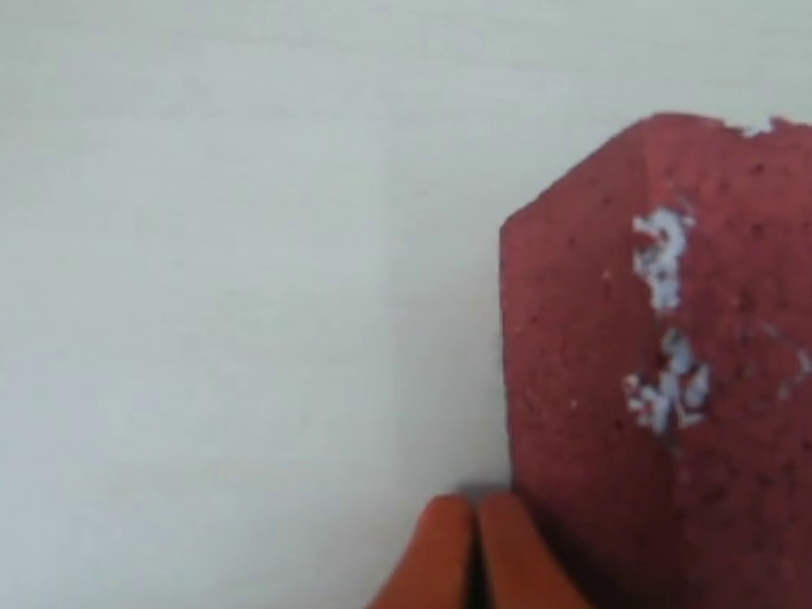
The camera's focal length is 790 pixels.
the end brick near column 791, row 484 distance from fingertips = 0.051 meters
